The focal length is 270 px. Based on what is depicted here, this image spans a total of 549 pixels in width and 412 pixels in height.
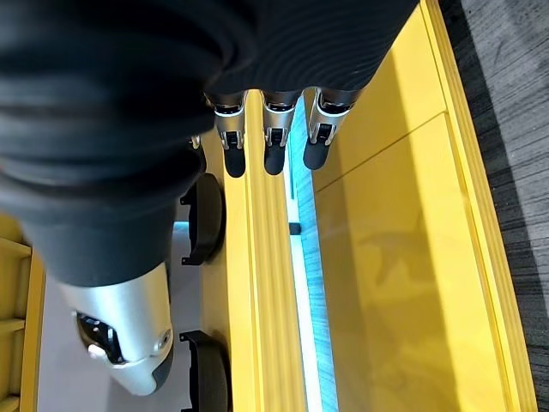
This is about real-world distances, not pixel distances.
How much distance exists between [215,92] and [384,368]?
53.0 cm

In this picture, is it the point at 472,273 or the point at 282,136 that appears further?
the point at 472,273

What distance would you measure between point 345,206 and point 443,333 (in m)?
0.283

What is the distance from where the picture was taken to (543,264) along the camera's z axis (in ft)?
1.269

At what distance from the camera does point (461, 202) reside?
352mm

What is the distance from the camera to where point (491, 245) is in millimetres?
334

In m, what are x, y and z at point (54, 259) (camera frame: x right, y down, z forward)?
(-0.048, 0.009, 0.063)

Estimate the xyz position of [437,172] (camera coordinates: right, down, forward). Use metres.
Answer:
(0.247, -0.066, 0.381)

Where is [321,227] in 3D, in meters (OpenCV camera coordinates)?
(0.148, 0.022, 0.666)

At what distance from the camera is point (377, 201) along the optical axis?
48.4 cm

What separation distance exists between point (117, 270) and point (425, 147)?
1.469 ft

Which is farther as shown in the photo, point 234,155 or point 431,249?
point 431,249

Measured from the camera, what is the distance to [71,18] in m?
0.037

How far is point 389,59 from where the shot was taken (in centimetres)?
46.0

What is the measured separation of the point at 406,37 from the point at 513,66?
0.179 m

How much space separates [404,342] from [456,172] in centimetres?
26.7

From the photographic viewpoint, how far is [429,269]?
39.0cm

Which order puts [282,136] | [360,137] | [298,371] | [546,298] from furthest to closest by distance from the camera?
[360,137] > [546,298] > [298,371] > [282,136]

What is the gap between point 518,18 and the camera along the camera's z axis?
41.5cm

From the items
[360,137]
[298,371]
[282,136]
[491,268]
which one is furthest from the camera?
[360,137]

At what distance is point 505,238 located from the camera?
43.3 cm

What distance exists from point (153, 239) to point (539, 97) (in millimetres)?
579

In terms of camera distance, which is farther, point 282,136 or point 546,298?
point 546,298
